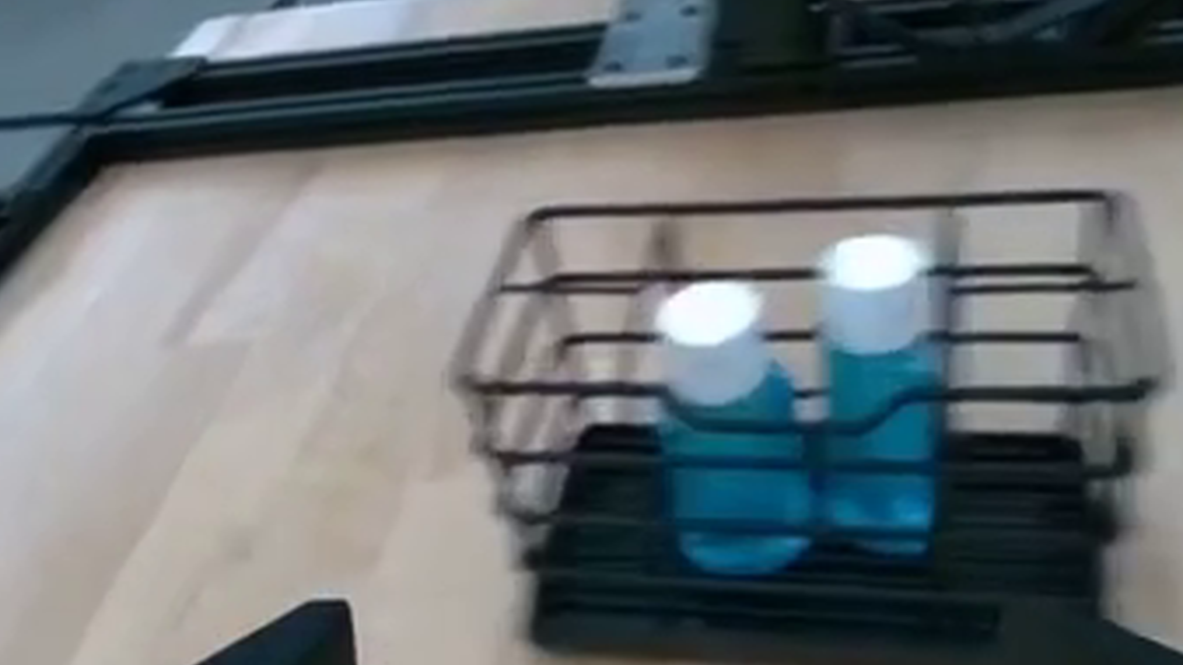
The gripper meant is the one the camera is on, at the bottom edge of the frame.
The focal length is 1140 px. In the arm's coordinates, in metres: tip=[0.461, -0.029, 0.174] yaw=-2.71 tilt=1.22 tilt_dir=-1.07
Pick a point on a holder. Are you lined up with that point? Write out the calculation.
Holder: at (820, 446)
Going straight down, the gripper lands: below the picture
Offset right in the picture ≈ 0.032 m
Offset up in the picture ≈ 0.124 m
Picture right, in the arm's axes = (cos(yaw), sin(yaw)) = (cos(-2.71), sin(-2.71)) = (-0.908, -0.418)
Picture up, in the arm's axes = (-sin(yaw), cos(yaw)) = (0.418, -0.908)
Move = offset right × picture right + offset up × picture up = 0.032 × (-0.908, -0.418) + 0.124 × (0.418, -0.908) = (0.023, -0.126) m
New position = tip + move = (0.461, -0.029) + (0.023, -0.126) = (0.484, -0.155) m
Distance to move = √(0.023² + (-0.126)²) = 0.128 m
Lined up (within 0.02 m)? 0.128 ≥ 0.02, so no
